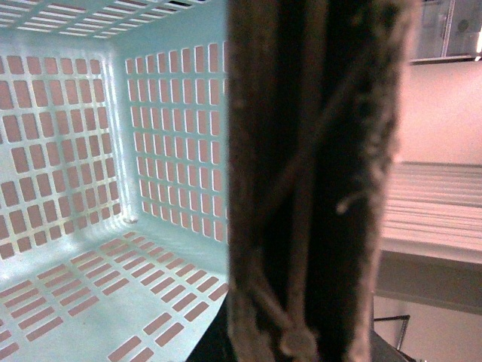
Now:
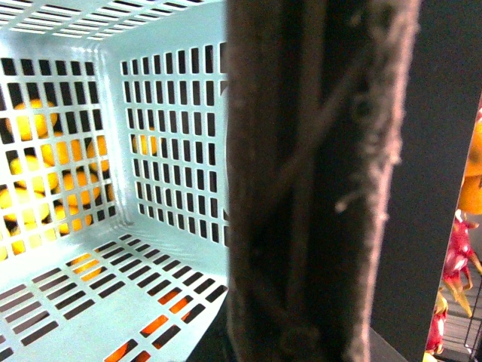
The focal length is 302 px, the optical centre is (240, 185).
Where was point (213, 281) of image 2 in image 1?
[216, 280]
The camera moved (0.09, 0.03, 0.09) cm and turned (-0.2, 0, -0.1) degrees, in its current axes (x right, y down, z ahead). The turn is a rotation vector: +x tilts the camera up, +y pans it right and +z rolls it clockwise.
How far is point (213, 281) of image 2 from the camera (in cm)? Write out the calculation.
Same point in image 1: (216, 280)
Lens distortion: small
Without the rotation = (216, 280) rotated by (0.2, 0, 0.1) degrees = (216, 279)
Parallax in x = 216 - 213 = 3 px, too small to triangulate
Depth ≈ 29.2 cm
